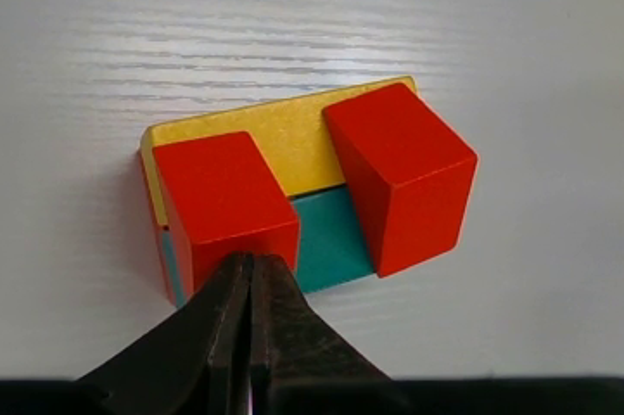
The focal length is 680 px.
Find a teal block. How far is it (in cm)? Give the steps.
Location: (332, 242)
Edges: (313, 194), (338, 282)
Span in pixels = √((338 − 313)² + (282 − 194)²) = 91 px
Real span ≈ 2.4 cm
Depth = focal length × real span / span in pixels = 680 × 2.4 / 91 = 17.9 cm
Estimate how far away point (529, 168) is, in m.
0.254
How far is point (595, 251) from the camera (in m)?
0.260
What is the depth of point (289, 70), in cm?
22.8
